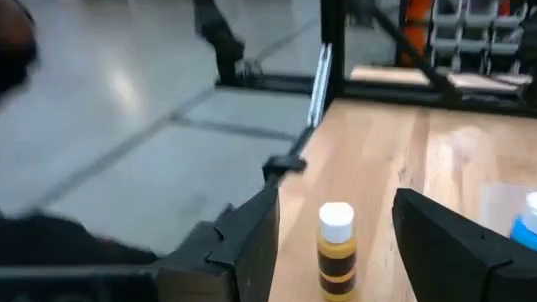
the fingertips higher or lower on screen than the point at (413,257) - higher
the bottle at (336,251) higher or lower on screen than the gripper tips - lower
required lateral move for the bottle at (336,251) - right
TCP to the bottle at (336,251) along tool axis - 12.2 centimeters
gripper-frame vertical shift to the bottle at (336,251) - down 11.9 centimeters
